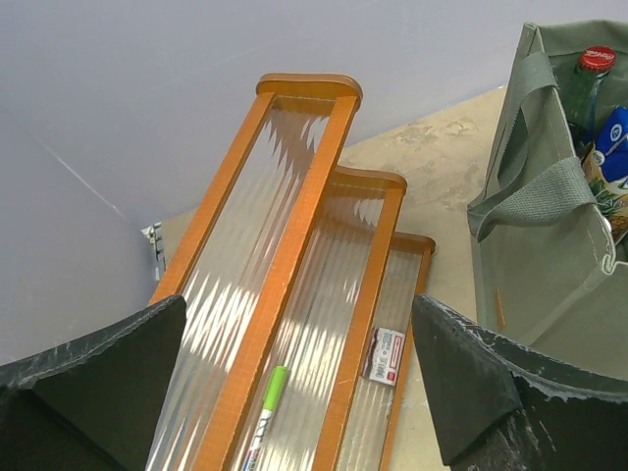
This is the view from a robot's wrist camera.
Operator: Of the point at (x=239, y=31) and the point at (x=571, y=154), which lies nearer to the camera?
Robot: The point at (x=571, y=154) is closer.
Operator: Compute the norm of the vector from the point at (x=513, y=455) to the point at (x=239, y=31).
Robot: Roughly 55.6 centimetres.
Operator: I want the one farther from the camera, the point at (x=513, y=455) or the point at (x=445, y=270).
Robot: Looks like the point at (x=445, y=270).
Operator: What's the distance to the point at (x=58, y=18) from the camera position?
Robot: Approximately 43.2 centimetres.
